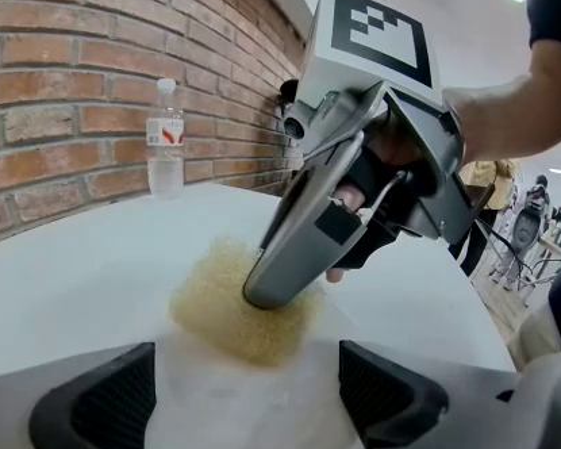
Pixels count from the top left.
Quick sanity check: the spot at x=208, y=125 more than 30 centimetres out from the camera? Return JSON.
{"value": true}
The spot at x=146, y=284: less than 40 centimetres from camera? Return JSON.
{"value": true}
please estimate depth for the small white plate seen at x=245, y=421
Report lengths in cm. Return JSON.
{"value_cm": 7.4}
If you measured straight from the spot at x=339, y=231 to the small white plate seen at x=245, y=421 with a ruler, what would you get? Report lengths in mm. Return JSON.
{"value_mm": 113}
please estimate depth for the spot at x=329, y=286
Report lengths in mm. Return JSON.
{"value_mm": 197}
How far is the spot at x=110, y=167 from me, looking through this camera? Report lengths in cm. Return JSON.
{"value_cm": 29.5}
